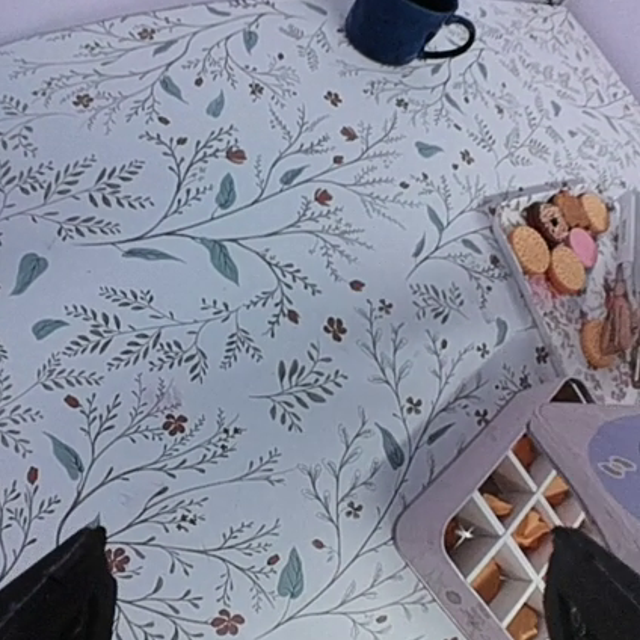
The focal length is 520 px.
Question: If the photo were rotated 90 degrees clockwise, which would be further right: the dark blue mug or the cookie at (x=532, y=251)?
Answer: the dark blue mug

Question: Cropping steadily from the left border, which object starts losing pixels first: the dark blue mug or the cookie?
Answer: the dark blue mug

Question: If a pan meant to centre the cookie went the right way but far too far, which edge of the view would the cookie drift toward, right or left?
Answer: left

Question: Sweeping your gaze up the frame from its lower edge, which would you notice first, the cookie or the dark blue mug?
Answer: the cookie

